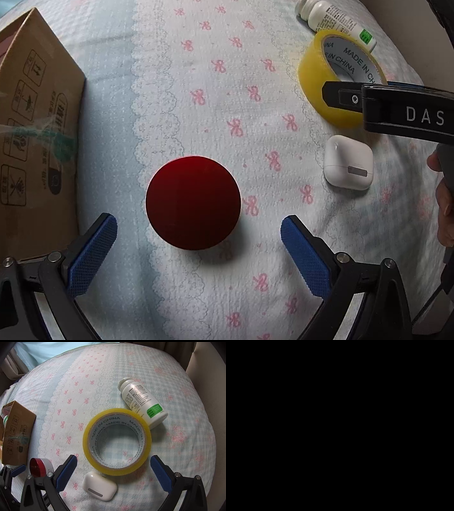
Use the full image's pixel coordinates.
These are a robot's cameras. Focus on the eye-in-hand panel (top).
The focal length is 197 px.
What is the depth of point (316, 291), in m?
0.060
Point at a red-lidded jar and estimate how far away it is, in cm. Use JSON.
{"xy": [193, 202], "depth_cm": 10.3}
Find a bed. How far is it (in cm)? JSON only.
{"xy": [168, 44], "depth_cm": 16.8}
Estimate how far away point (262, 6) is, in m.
0.184
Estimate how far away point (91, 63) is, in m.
0.167
